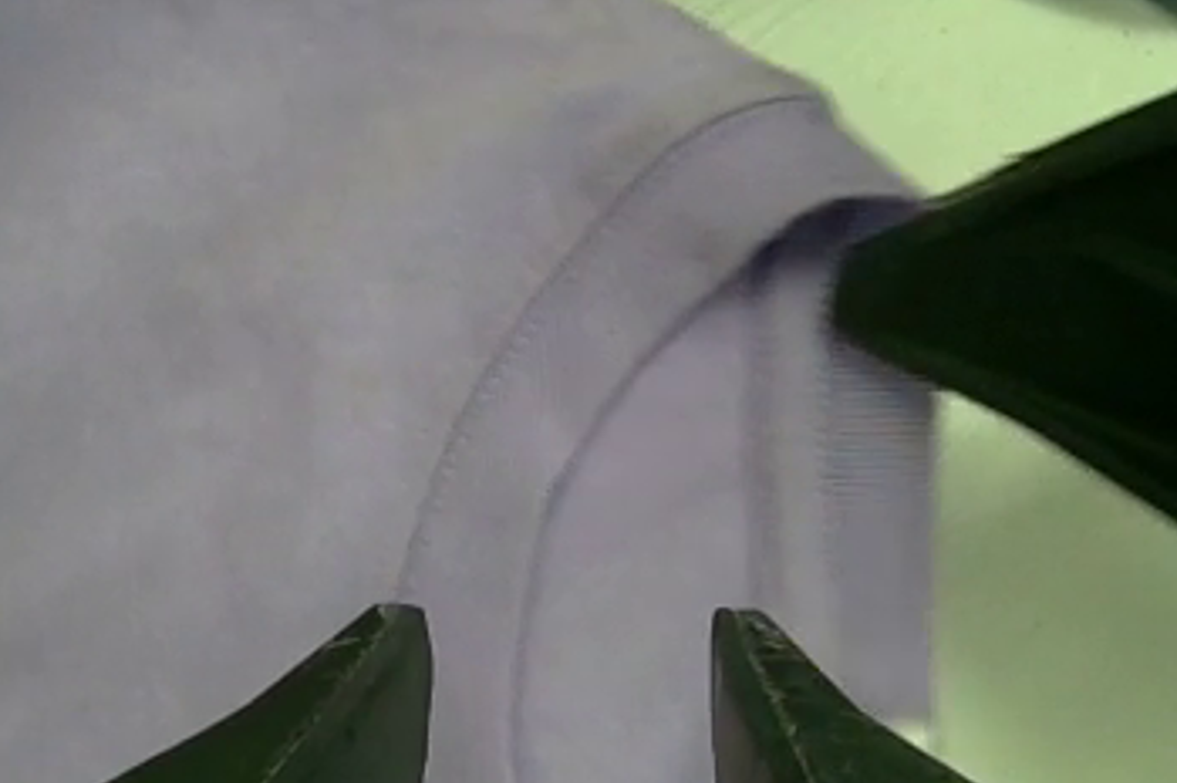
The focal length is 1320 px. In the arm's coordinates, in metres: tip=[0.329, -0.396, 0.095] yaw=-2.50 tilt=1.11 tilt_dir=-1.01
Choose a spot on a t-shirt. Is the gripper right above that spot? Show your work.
T-shirt: at (112, 241)
Where the gripper would land: (515, 677)
Error right in the picture: about -0.068 m
Error up in the picture: about 0.071 m
Picture right, in the arm's axes = (cos(yaw), sin(yaw)) = (cos(-2.50), sin(-2.50)) = (-0.801, -0.598)
Picture up, in the arm's axes = (-sin(yaw), cos(yaw)) = (0.598, -0.801)
Move = error right * picture right + error up * picture up = -0.068 * (-0.801, -0.598) + 0.071 * (0.598, -0.801) = (0.097, -0.016) m
Goal = tip + move = (0.329, -0.396) + (0.097, -0.016) = (0.426, -0.412) m
Distance to move = sqrt(0.097^2 + (-0.016)^2) = 0.098 m
Lined up (within 0.02 m)? 0.098 >= 0.02, so no
